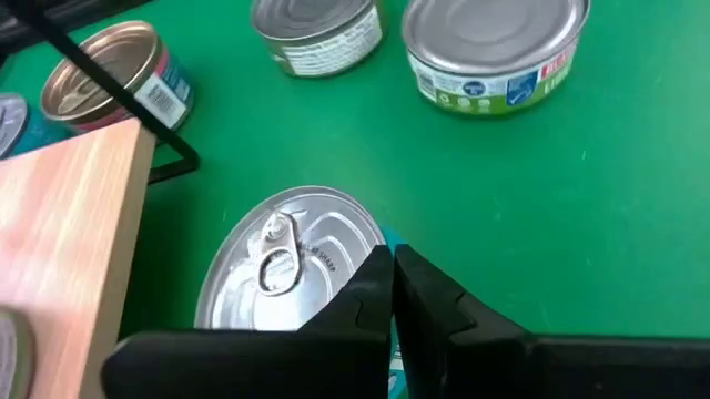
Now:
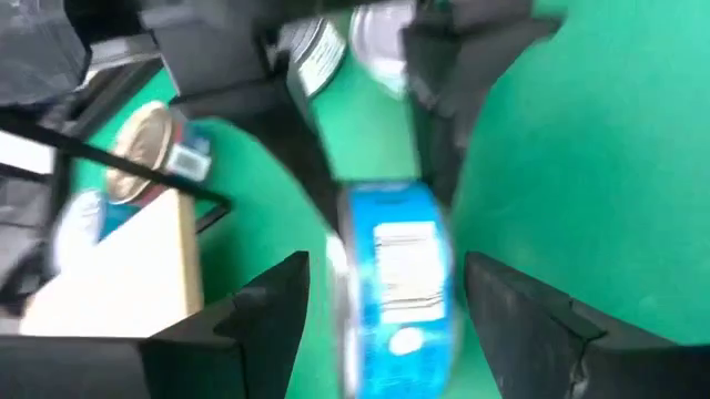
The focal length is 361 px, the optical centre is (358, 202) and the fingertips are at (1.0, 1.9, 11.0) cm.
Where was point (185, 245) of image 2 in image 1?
[132, 177]
